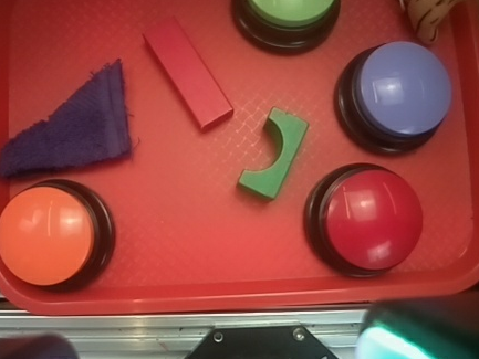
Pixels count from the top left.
The orange button at (49,234) — depth, in millimeters?
=> Around 249 mm.
Looking at this photo, what's the depth of the red button at (368,215), in millimeters?
=> Around 250 mm.
The red block — how wide is it in reality, in millimeters?
=> Around 29 mm.
What's the biggest dimension of the red block, in millimeters?
=> Around 95 mm.
